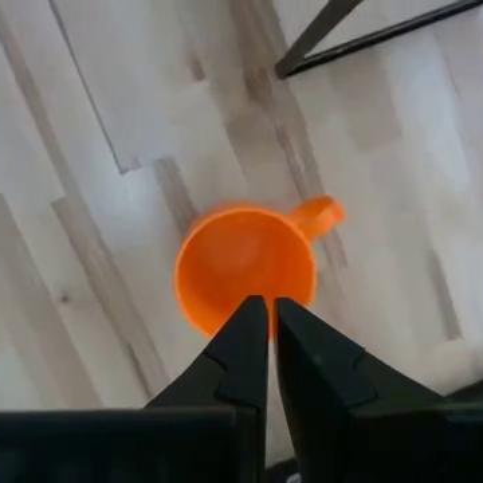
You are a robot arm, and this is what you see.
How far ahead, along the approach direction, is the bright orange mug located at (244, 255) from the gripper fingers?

about 225mm

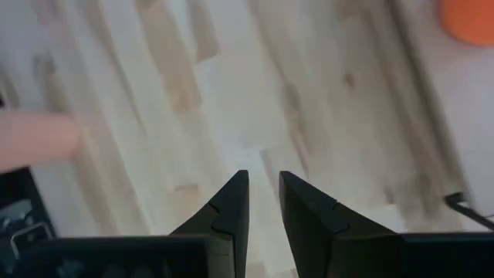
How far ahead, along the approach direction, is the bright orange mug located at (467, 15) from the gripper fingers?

about 132mm

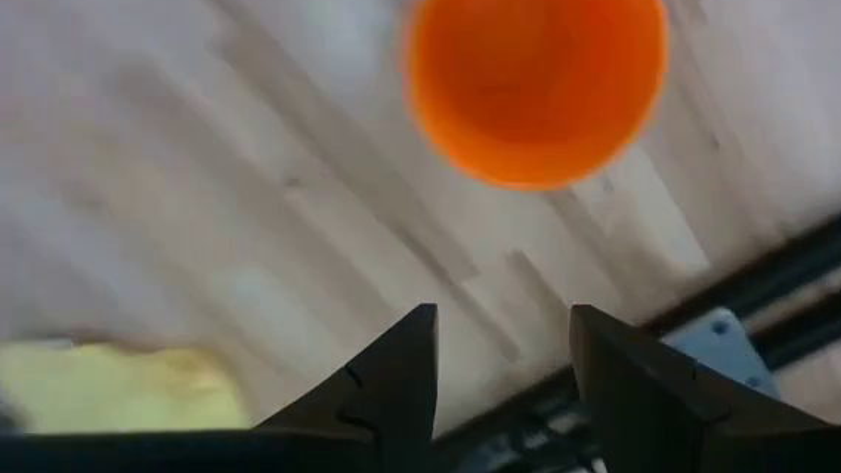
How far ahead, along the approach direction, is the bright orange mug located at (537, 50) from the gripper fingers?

about 157mm

